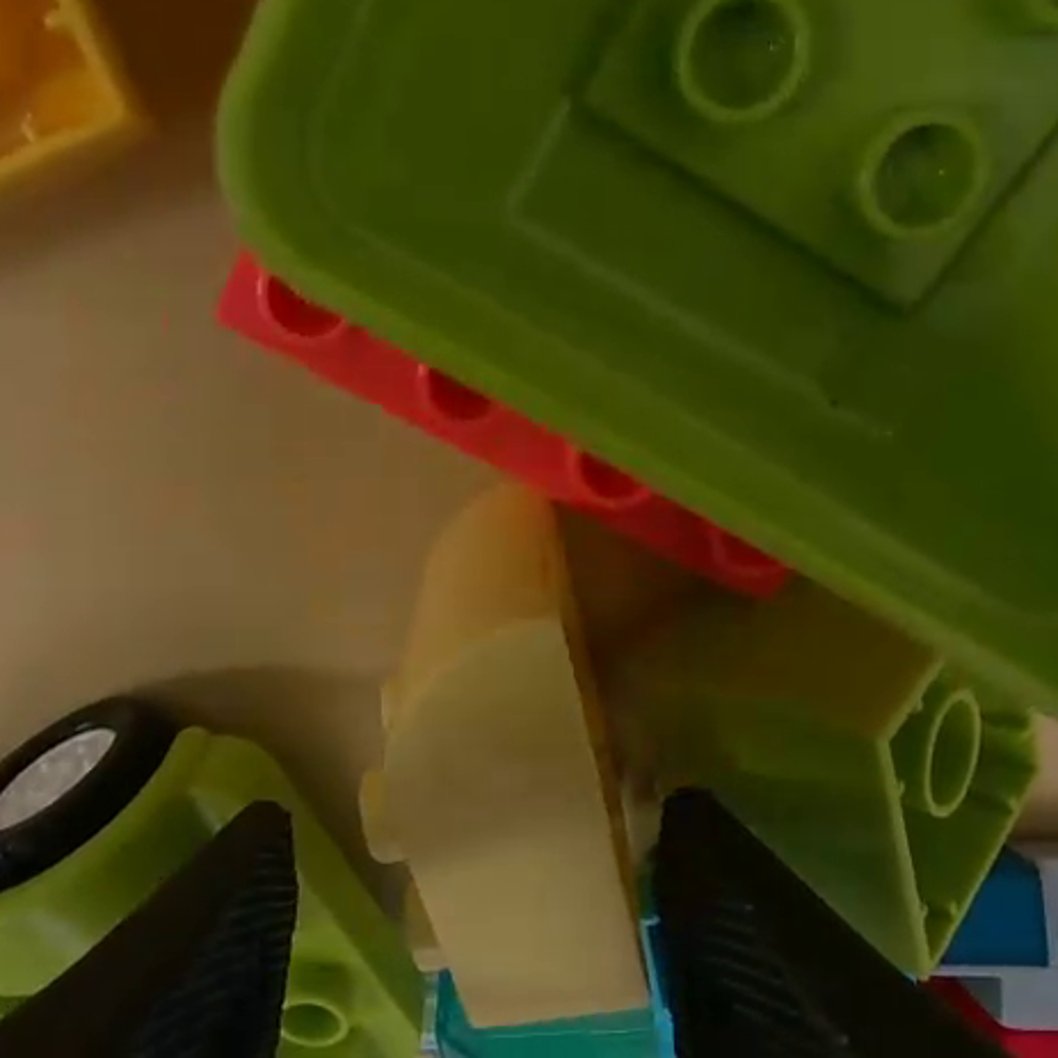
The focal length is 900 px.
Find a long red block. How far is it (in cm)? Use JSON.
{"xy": [467, 423], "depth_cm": 8.2}
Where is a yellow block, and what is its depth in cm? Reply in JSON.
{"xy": [513, 860], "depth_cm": 8.5}
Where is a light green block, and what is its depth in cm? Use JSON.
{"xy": [798, 766], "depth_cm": 8.4}
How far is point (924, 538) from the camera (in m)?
0.062
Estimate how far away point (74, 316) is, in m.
0.098
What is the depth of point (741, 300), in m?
0.068
